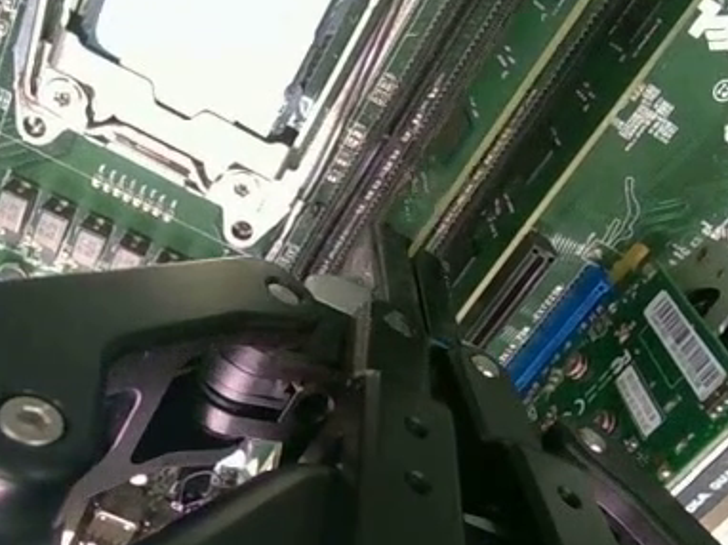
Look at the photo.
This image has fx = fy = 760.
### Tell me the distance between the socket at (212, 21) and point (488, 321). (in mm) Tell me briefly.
Straight-line distance, the socket at (212, 21) to point (488, 321): 100 mm.

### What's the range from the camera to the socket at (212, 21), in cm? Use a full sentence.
The camera is separated from the socket at (212, 21) by 16.5 cm.

